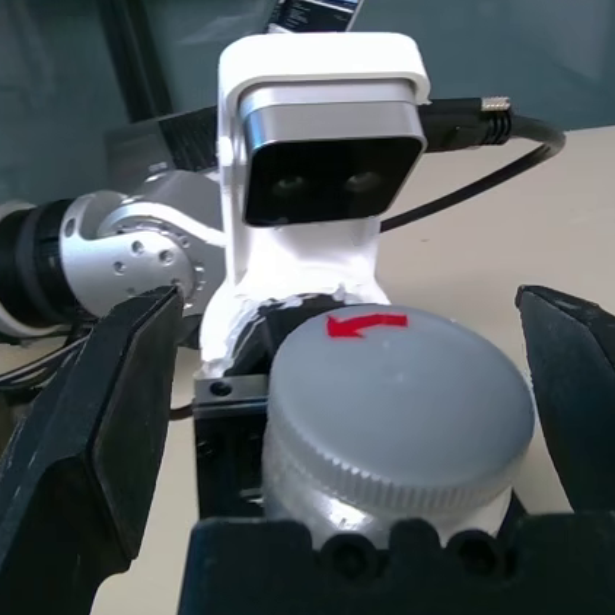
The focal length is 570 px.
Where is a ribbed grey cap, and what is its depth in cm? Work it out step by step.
Pixel: (398, 408)
Endpoints: (270, 385), (530, 435)
Size in pixels = √((530 - 270)² + (435 - 385)²) = 265 px
Physical size ≈ 4.7 cm
Distance = focal length × physical size / size in pixels = 570 × 4.7 / 265 = 10.1 cm
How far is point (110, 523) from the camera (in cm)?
8.3
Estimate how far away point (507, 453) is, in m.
0.094
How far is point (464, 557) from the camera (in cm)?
6.1
